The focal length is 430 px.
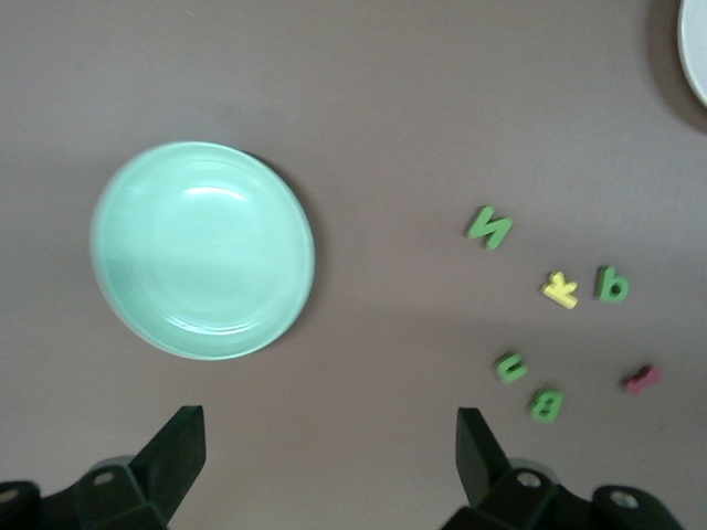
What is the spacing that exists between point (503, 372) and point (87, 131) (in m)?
0.452

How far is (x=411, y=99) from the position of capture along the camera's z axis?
37.3cm

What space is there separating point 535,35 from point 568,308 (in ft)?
0.807

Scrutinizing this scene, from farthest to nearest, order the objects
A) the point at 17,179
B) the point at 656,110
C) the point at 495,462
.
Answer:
the point at 17,179 → the point at 656,110 → the point at 495,462

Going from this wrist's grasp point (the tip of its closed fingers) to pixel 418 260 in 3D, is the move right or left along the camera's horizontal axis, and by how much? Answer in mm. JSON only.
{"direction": "right", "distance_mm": 68}

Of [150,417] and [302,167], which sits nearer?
[302,167]

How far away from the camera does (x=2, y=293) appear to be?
16.78 inches

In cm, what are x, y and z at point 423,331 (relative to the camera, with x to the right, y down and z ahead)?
(6.5, 6.1, 41.9)

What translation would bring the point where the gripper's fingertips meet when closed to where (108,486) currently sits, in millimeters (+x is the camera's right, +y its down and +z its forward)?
(-49, -11, -64)

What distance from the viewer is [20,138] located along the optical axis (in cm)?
39.3

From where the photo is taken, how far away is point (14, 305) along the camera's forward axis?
1.406 feet

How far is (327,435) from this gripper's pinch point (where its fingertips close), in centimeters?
30.5

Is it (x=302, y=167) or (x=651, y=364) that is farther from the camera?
(x=651, y=364)

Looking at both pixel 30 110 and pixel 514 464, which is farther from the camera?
pixel 514 464

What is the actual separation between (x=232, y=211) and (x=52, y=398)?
11.29 inches

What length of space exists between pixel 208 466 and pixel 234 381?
108 mm

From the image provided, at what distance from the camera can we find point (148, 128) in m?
0.387

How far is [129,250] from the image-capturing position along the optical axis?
0.402 m

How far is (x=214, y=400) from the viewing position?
443mm

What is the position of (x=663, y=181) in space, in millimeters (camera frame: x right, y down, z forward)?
(275, -79, 380)

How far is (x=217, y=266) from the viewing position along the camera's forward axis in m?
0.406

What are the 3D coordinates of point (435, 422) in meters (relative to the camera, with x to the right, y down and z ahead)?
(0.081, 0.157, 0.439)

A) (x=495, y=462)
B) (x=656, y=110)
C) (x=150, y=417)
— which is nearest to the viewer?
(x=495, y=462)

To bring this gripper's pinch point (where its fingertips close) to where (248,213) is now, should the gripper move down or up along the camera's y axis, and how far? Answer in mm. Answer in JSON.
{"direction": "up", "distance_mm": 114}

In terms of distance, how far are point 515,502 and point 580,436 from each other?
0.411 metres

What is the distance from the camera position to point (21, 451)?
1.523ft
